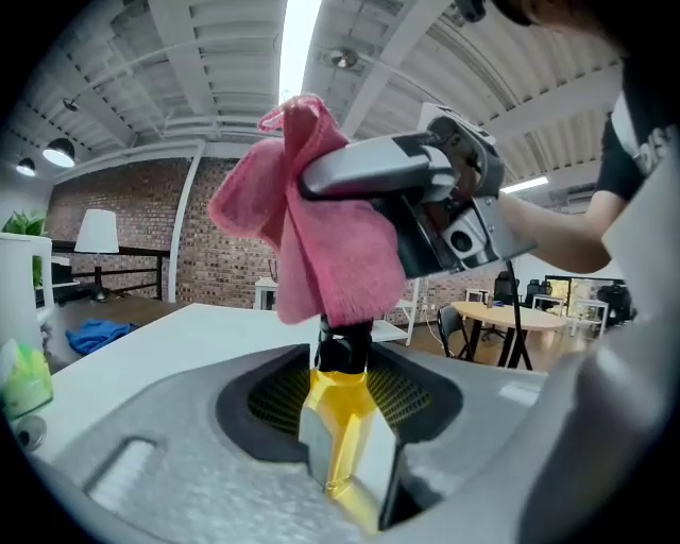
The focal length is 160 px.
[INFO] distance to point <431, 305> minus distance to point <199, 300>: 3.9 ft
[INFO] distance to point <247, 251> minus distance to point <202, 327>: 4.9 ft
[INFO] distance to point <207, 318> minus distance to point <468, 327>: -6.6 ft
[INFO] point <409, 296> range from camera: 8.8 ft
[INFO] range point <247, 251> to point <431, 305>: 10.8 ft
